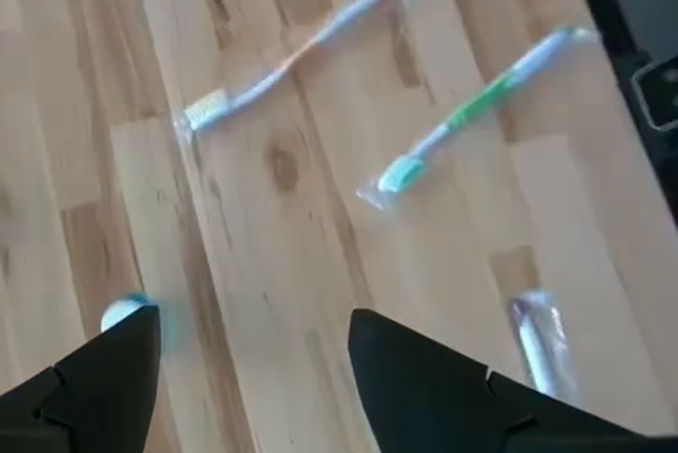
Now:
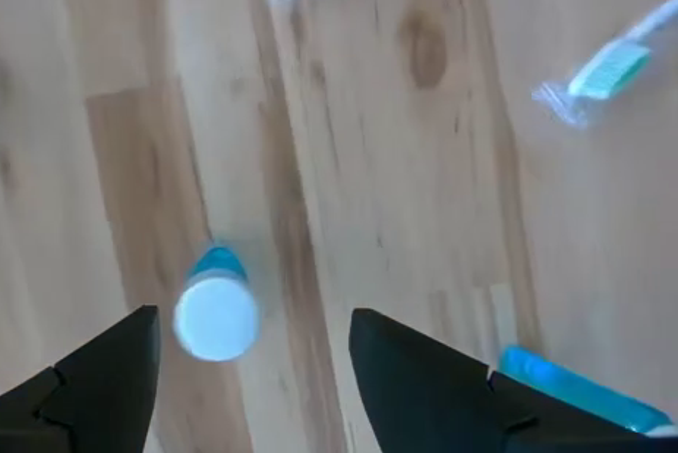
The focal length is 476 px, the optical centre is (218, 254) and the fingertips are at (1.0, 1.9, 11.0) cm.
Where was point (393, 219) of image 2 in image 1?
[273, 282]
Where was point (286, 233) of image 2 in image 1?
[199, 296]
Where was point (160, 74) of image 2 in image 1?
[109, 191]
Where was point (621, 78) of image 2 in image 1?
[405, 179]
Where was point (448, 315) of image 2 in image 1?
[321, 350]
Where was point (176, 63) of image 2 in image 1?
[119, 183]
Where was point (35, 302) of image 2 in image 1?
[22, 354]
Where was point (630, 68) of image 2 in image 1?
[410, 172]
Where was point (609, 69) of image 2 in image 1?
[400, 174]
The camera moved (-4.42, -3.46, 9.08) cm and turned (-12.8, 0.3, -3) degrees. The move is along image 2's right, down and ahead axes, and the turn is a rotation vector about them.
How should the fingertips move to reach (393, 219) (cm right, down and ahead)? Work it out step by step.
Match in image 1: (273, 282)
Lens distortion: small
Corrected for the turn = (273, 282) rotated by (12.8, -0.3, 3) degrees = (272, 178)
Parallax in x = 272 - 393 = -121 px
Pixels from centre = 272 - 218 = 54 px
Depth = (focal length * move right - pixels from centre * move ahead) / parallax = (476 * (-4.42) - 54 * 9.08) / (-121) = (-2103.92 - 490.32) / (-121) = -2594.24 / (-121) = 21.4 cm
Right of the camera = (x - centre x) * depth / focal length = (393 - 218) * 21.4 / 476 = 7.9 cm
Down from the camera = (y - centre y) * depth / focal length = (219 - 254) * 21.4 / 476 = -1.6 cm
From the fingertips = (right, down, depth) - fingertips = (7.9, -1.6, 21.4) - (1.0, 1.9, 11.0) = (6.9, -3.5, 10.4) cm
Between the fingers? no
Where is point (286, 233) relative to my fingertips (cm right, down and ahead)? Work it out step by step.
Match in image 1: (199, 296)
Lens distortion: small
Corrected for the turn = (199, 296) rotated by (12.8, -0.3, 3) degrees = (197, 188)
Parallax in x = 197 - 286 = -89 px
Pixels from centre = 197 - 218 = -21 px
Depth = (focal length * move right - pixels from centre * move ahead) / parallax = (476 * (-4.42) - (-21) * 9.08) / (-89) = (-2103.92 - (-190.68)) / (-89) = -1913.24 / (-89) = 21.5 cm
Right of the camera = (x - centre x) * depth / focal length = (286 - 218) * 21.5 / 476 = 3.1 cm
Down from the camera = (y - centre y) * depth / focal length = (233 - 254) * 21.5 / 476 = -0.9 cm
From the fingertips = (right, down, depth) - fingertips = (3.1, -0.9, 21.5) - (1.0, 1.9, 11.0) = (2.1, -2.8, 10.5) cm
Between the fingers? no
